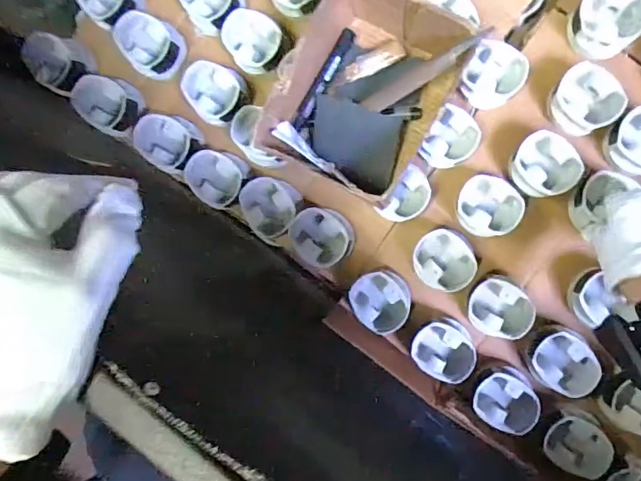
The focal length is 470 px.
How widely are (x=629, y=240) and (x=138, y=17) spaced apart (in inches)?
25.41

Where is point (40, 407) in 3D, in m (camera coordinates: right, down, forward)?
(-0.128, 0.077, 0.225)

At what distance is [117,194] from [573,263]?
51.8 cm

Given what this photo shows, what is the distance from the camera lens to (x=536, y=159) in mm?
561

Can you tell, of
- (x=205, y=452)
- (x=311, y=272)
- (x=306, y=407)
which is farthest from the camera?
(x=311, y=272)

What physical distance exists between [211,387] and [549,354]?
394mm

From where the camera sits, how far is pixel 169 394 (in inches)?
15.48

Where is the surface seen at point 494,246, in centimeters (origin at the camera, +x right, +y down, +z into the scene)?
(22.4, 0.8, 58.6)

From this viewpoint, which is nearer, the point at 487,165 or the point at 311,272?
the point at 487,165

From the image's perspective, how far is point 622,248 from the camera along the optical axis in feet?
1.421

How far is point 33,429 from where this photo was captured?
0.737 feet

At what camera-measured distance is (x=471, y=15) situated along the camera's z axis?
542 millimetres

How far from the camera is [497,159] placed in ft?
1.908

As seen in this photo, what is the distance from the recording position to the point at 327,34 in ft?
1.676

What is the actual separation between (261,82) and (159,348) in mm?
395

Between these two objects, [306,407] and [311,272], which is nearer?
[306,407]

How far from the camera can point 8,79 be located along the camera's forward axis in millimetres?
640

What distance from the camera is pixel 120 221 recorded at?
0.256 m

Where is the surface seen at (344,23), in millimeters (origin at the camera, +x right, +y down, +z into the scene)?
(29, -260, 557)

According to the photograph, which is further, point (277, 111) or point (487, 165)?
point (487, 165)

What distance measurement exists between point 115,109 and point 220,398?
416 mm

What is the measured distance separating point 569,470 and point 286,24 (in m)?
0.666

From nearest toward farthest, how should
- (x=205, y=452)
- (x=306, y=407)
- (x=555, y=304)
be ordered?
(x=205, y=452)
(x=306, y=407)
(x=555, y=304)
